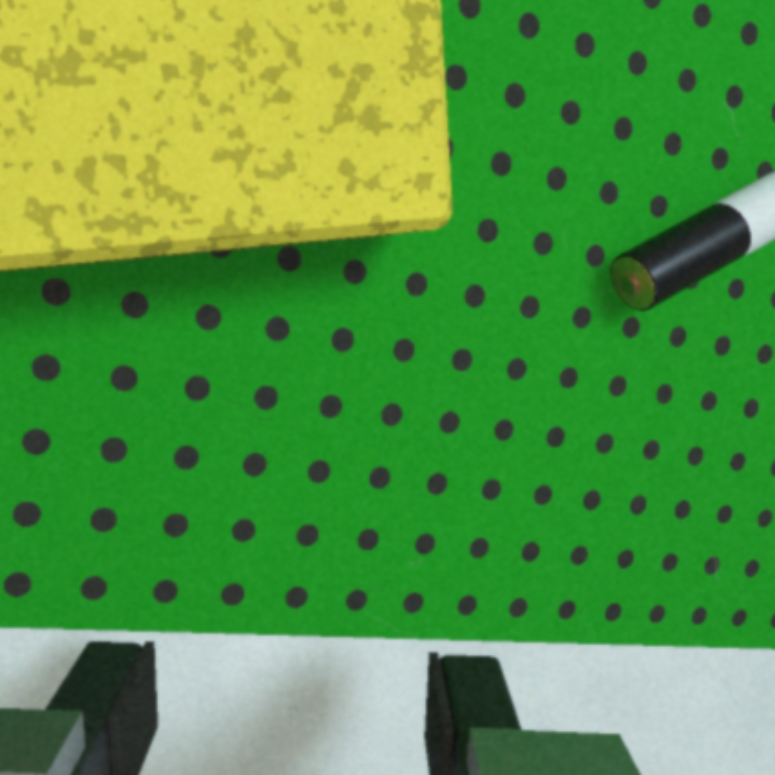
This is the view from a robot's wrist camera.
Distance from the claw tips to the battery seen at (714, 238) is estimated at 133 mm.
To line the gripper up with point (614, 194), it should move 71 mm to the right and 91 mm up.
Horizontally, point (578, 611) is offset from the gripper to the right.
The off-center distance of the sponge seen at (80, 118) from the gripper centerline is 30 mm to the left.
Looking through the wrist camera, the vertical separation between the gripper's forward line and the sponge seen at (80, 118) is 100 mm up.
Point (692, 167) is positioned to the gripper's right.
For the fingertips to be even with point (614, 194), the arm must advance 60 mm.
